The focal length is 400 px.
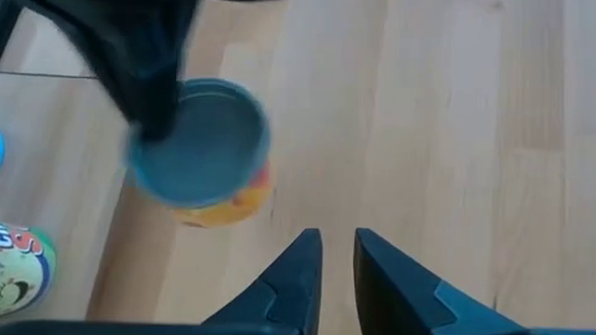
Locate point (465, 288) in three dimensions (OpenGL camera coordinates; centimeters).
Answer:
(11.6, -8.4, -27.5)

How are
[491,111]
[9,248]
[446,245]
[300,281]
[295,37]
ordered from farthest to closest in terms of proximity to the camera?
[295,37] → [491,111] → [446,245] → [9,248] → [300,281]

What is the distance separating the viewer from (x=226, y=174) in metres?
0.182

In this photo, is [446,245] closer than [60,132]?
Yes

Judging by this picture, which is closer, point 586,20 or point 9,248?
point 9,248

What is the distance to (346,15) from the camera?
0.364 m

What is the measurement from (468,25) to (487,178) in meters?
0.135

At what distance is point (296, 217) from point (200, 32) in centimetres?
20.5

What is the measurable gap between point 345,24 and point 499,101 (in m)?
0.147

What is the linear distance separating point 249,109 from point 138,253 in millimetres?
196

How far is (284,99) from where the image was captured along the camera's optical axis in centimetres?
34.6

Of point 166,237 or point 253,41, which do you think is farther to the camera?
point 253,41

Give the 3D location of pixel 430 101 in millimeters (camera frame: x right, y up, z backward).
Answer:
(107, 53, -324)

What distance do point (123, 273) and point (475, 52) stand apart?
13.29 inches

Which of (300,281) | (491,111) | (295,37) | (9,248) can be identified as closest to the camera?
(300,281)

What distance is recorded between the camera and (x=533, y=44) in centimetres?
32.6

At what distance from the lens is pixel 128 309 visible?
0.307 metres

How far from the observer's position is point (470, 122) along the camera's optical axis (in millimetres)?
313

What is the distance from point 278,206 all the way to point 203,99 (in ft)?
0.462

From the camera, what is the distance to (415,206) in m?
0.298

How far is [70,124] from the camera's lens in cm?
31.7

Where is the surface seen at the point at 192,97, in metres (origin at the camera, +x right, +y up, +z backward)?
(-0.051, 0.033, -0.193)

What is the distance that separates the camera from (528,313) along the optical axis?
26.3 centimetres
